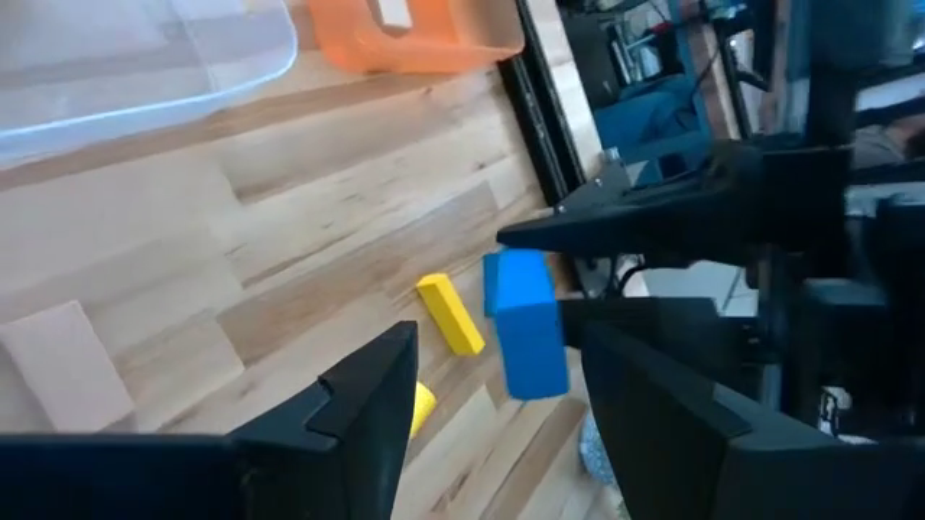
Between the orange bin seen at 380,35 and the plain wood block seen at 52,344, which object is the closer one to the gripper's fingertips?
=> plain wood block
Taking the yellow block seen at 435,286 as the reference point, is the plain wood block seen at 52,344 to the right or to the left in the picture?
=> left
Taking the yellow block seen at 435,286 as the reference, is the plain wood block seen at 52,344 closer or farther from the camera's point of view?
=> closer
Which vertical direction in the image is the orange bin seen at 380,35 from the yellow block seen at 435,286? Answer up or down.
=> up
